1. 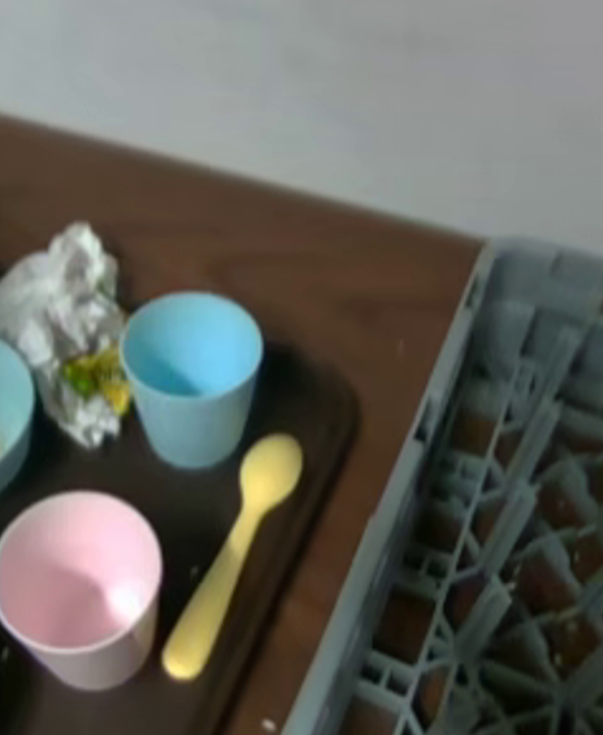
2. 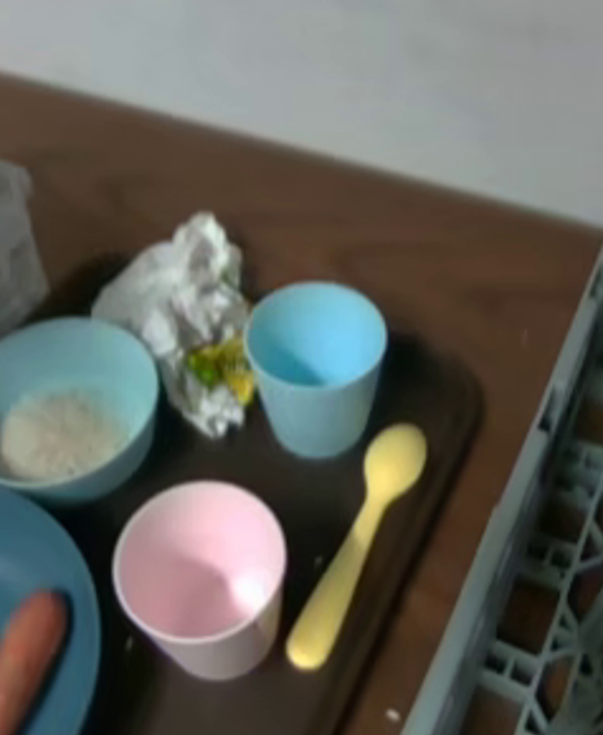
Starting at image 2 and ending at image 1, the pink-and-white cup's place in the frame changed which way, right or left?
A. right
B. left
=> B
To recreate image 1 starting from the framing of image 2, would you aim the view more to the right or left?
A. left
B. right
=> B
